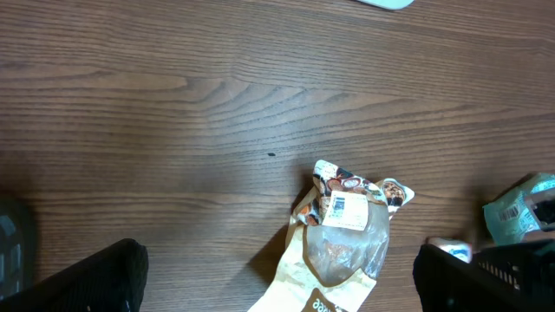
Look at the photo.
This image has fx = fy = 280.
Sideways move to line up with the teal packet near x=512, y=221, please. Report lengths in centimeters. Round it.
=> right by 31
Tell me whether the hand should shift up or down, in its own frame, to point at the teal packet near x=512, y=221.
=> down
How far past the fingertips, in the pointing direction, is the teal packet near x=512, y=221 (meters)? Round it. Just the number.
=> 0.23
